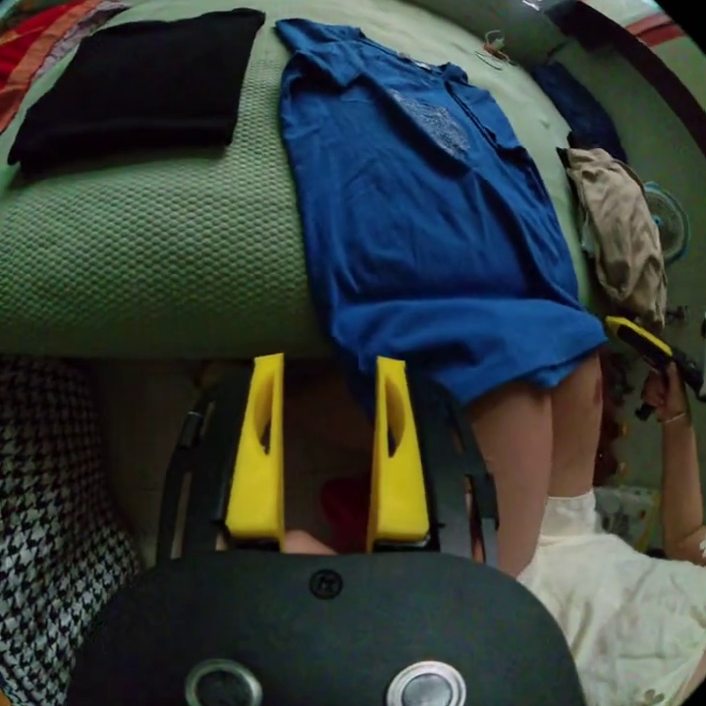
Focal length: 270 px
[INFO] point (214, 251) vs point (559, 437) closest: Point (214, 251)
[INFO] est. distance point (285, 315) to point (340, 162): 0.204 m
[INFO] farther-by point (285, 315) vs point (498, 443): 0.060 m
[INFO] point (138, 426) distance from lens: 0.593 m
